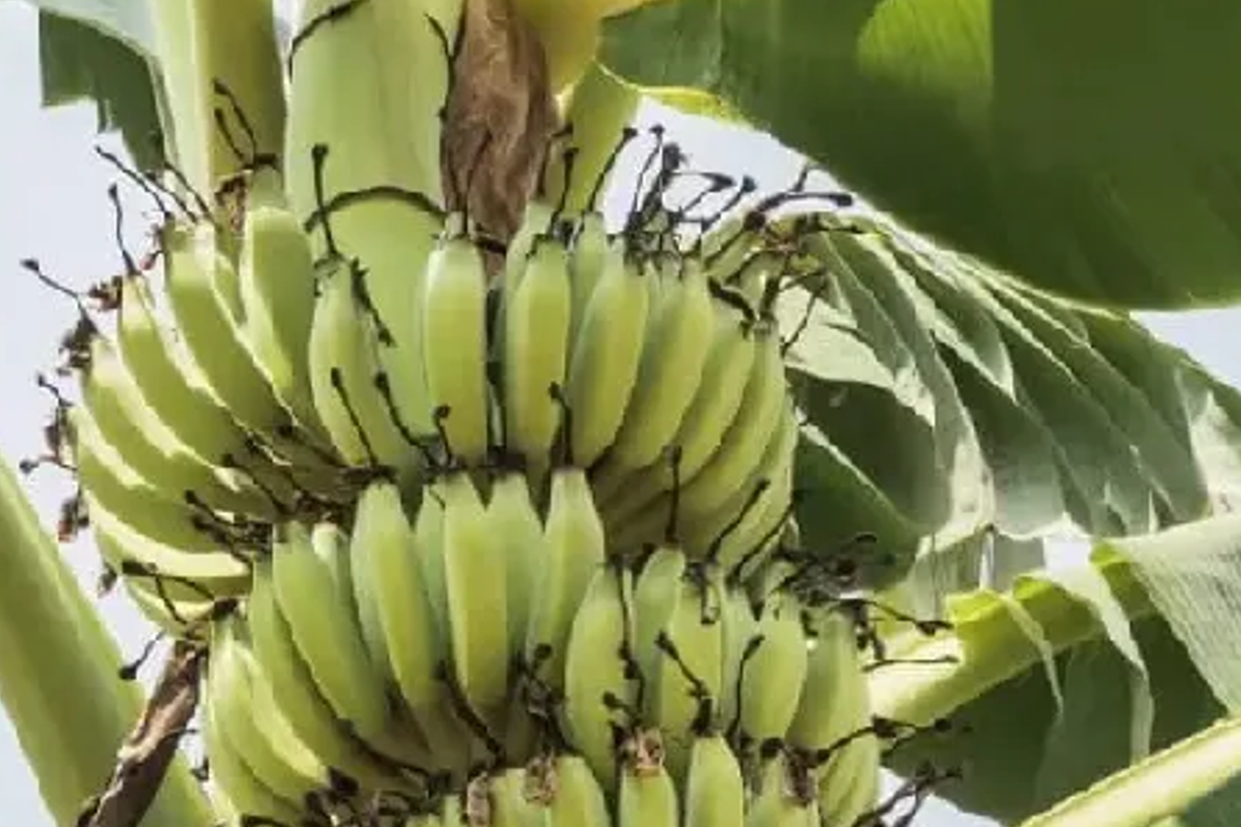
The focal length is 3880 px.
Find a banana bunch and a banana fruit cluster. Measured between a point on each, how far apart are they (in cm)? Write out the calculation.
Banana bunch: at (413, 332), depth ≈ 198.7 cm
Banana fruit cluster: at (524, 683), depth ≈ 187.1 cm
Gap across the image ≈ 18.9 cm
Depth gap = 198.7 - 187.1 = 11.6 cm
Distance = sqrt(gap across the image^2 + depth gap^2) = sqrt(18.9^2 + 11.6^2) = 22.2 cm
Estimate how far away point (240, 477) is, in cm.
208.7
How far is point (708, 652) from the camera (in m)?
1.884
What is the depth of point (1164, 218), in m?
2.484
